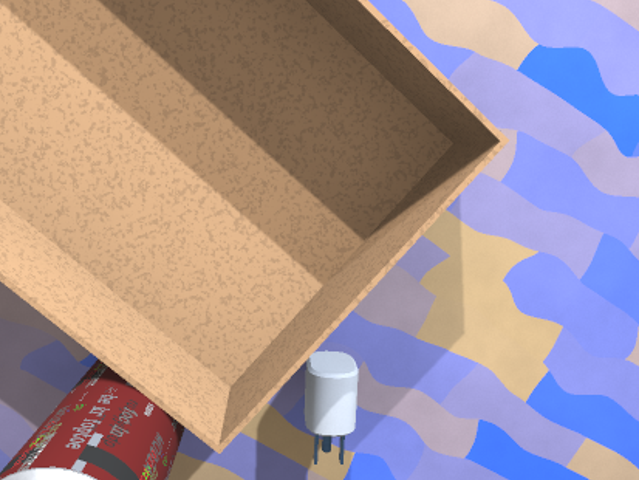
Is the gap between the camera and pixel (389, 381) smaller than 500 mm?
1) Yes
2) No
1
The can seen at (93, 468) to pixel (540, 31), how far?
1) 90 mm
2) 156 mm
3) 269 mm
4) 52 mm
3
Based on this photo, what's the distance between pixel (220, 126) and the bin seen at (181, 158) (mm)?
24 mm
How far away from the viewer does pixel (540, 31) sit?
1) 206 mm
2) 294 mm
2
ok so pixel (220, 126) and pixel (67, 308), which one is further away from the camera in this shot
1) pixel (220, 126)
2) pixel (67, 308)
1
